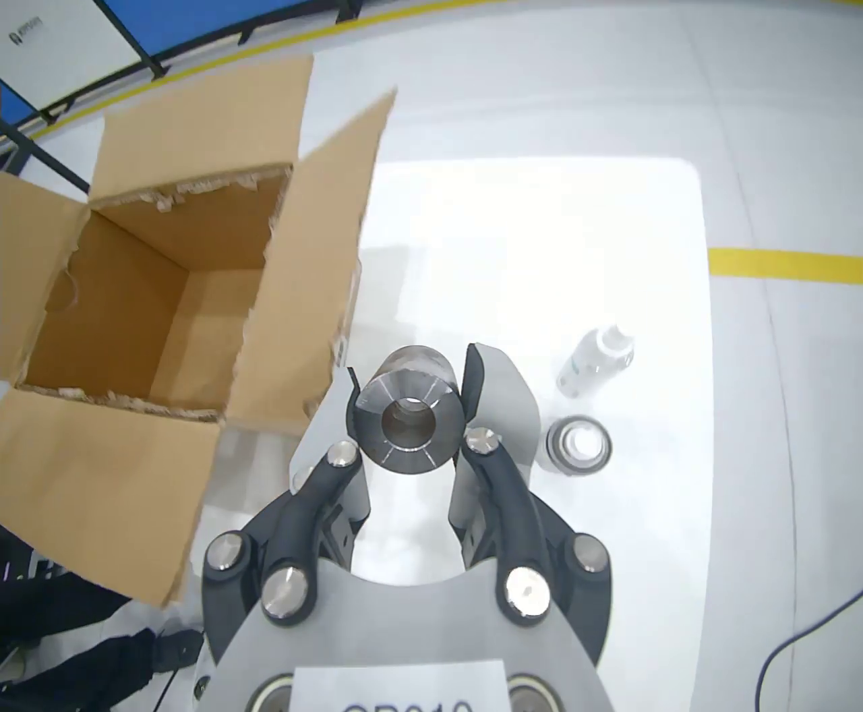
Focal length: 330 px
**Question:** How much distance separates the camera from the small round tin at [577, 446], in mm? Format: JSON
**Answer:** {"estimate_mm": 224}

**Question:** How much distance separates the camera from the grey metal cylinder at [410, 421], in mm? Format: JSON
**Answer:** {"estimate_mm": 104}

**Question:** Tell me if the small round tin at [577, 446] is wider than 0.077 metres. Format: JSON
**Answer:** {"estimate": false}

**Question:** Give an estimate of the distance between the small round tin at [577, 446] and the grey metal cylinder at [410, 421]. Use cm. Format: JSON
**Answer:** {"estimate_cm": 16.8}

